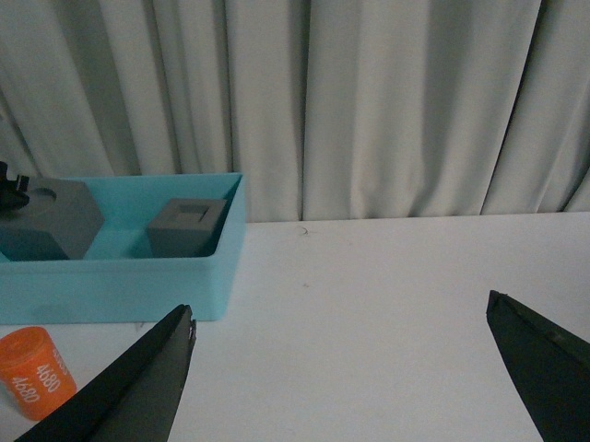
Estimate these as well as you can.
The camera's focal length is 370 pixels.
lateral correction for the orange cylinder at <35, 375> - Left.
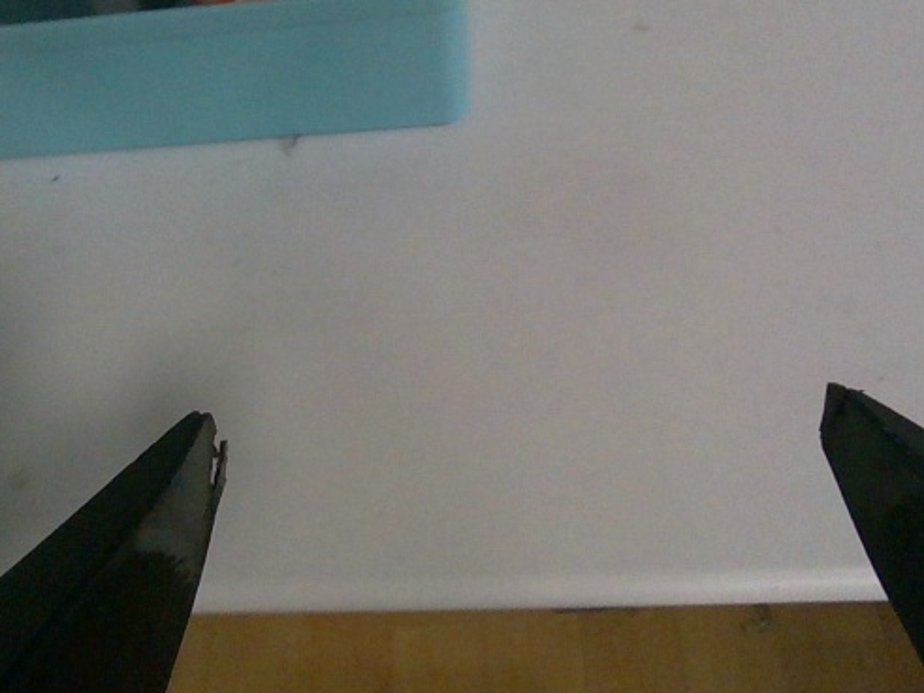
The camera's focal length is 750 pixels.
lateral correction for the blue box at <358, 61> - Left.
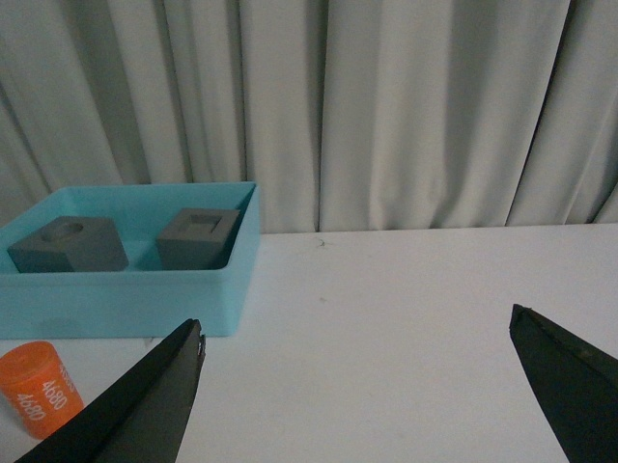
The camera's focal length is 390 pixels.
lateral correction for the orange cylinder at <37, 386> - Left.
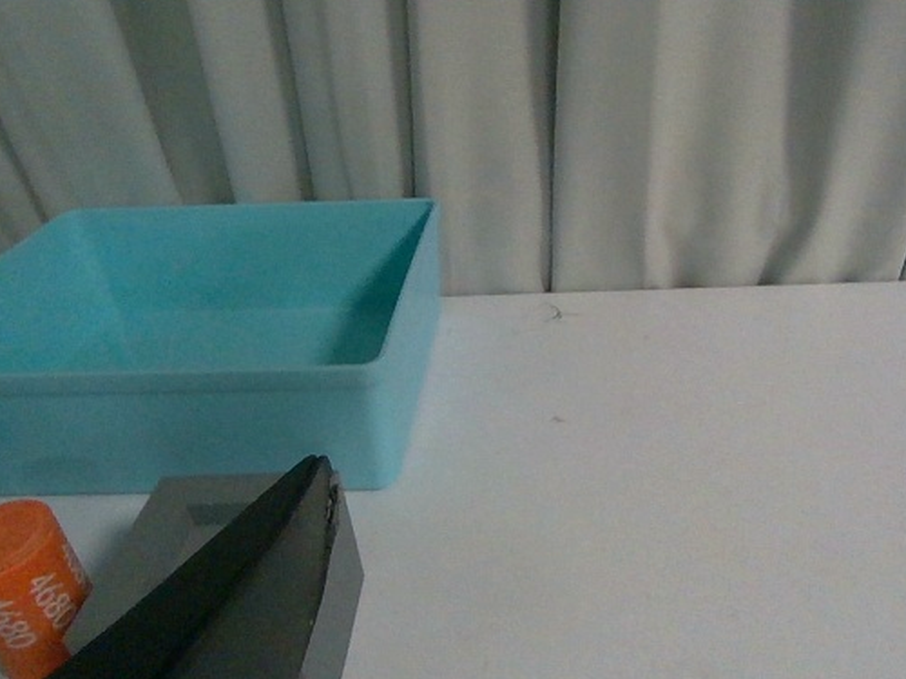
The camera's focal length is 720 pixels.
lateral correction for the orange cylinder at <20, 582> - Left.
